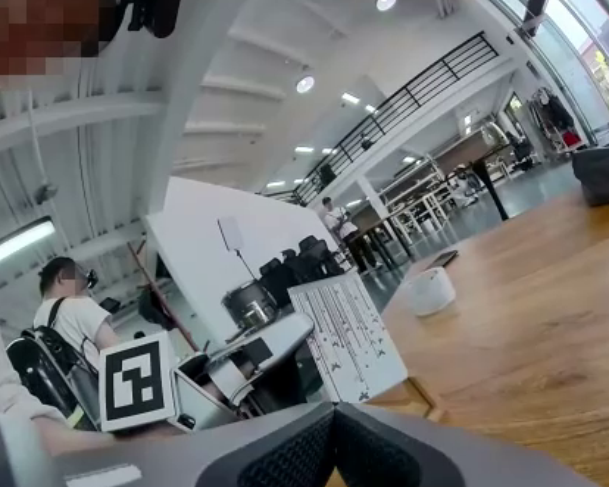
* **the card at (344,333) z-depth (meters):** 0.21
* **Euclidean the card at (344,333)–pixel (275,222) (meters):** 4.48
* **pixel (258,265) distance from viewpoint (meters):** 3.63
